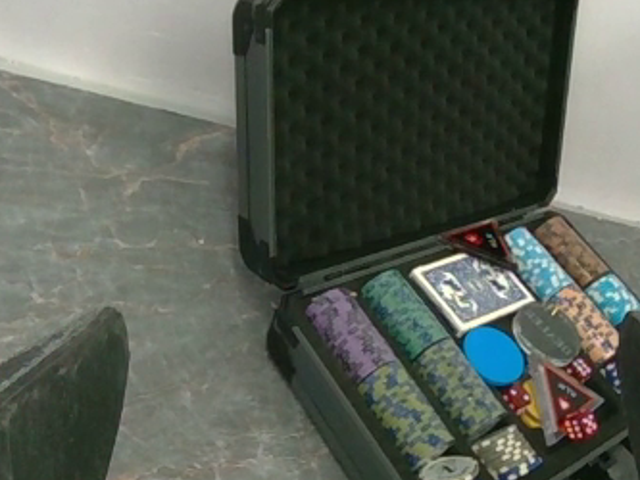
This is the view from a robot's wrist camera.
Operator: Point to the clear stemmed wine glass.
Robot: not visible
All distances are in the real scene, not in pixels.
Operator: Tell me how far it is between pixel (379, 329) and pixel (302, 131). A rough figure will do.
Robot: 6in
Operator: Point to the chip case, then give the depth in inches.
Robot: (416, 114), 26in
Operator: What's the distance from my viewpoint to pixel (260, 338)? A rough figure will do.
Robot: 25in
